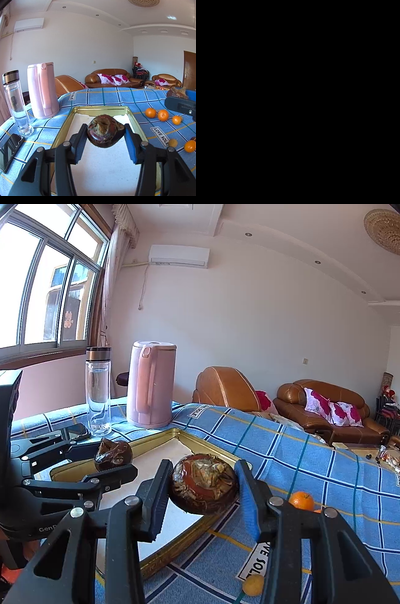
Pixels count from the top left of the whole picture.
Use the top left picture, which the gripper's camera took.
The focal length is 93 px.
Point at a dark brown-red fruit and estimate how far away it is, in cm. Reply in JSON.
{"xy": [106, 130], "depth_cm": 9.6}
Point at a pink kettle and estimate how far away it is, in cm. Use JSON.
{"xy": [42, 91], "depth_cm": 25.4}
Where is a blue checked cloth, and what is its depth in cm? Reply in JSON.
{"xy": [108, 96], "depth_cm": 46.4}
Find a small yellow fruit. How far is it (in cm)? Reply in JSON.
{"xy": [173, 143], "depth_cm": 18.0}
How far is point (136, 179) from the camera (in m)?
0.123
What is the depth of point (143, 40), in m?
3.592
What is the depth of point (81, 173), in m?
0.137
